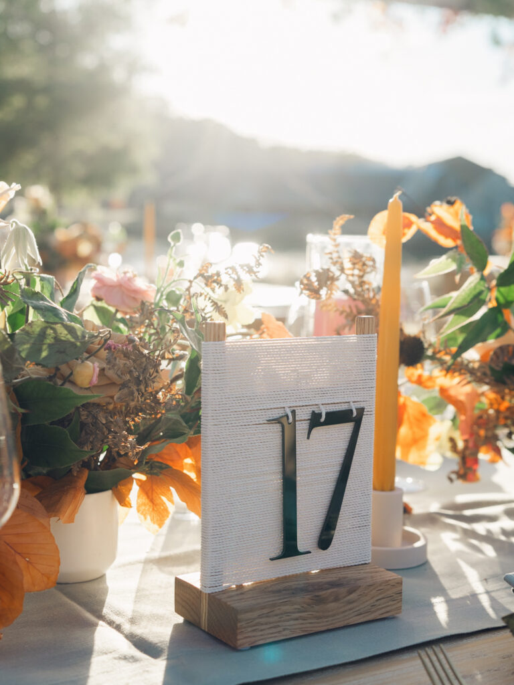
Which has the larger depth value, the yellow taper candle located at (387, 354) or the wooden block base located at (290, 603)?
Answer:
the yellow taper candle
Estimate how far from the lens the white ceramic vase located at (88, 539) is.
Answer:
~29.8 in
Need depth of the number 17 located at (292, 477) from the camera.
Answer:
~27.6 in
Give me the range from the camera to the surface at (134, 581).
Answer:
~30.6 in
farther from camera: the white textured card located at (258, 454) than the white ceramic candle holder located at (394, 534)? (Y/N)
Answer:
N
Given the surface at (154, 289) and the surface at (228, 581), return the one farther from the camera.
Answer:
the surface at (154, 289)
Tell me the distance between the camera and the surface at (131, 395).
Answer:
~27.6 in
